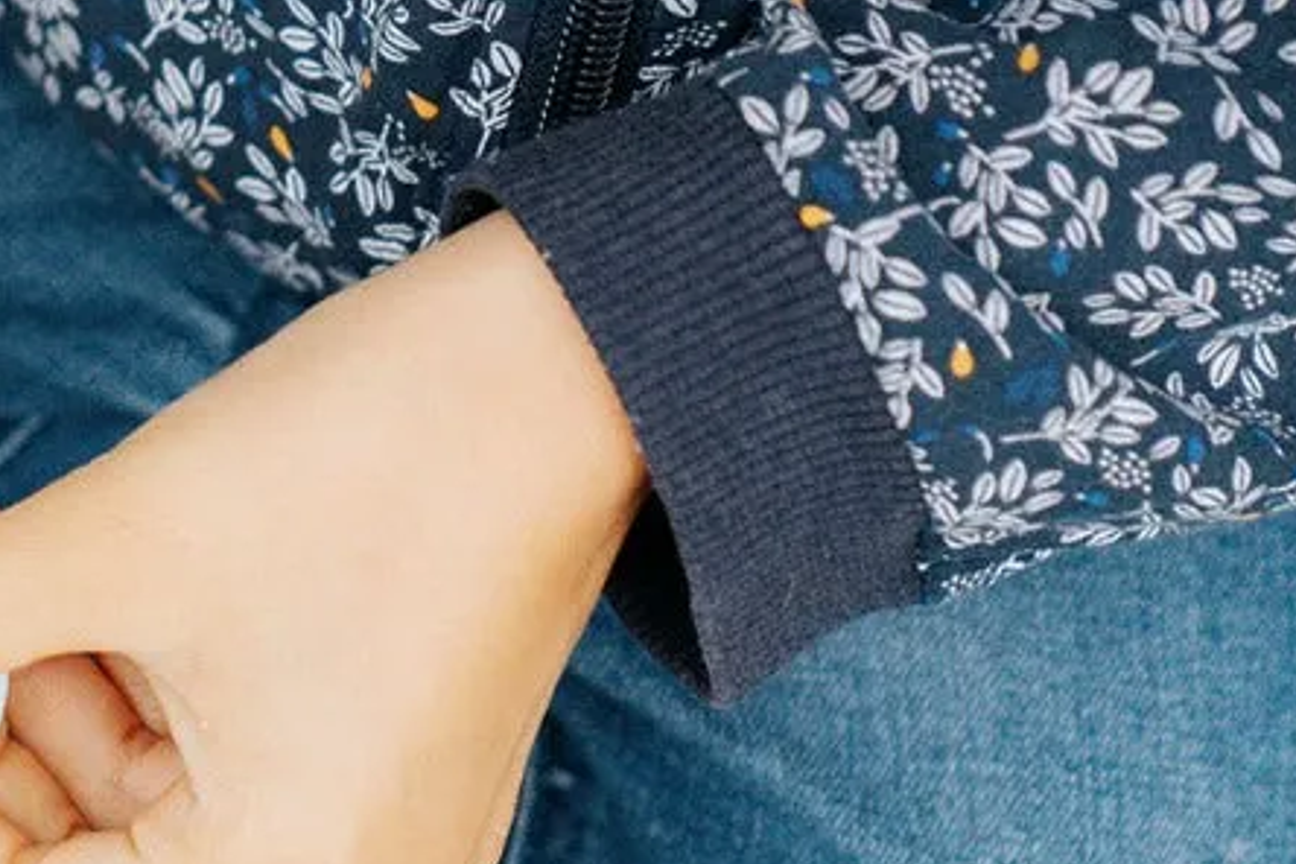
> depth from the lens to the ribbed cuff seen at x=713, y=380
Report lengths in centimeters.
Approx. 53.0 centimeters.
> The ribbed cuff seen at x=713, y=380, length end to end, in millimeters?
Approx. 64 millimeters.
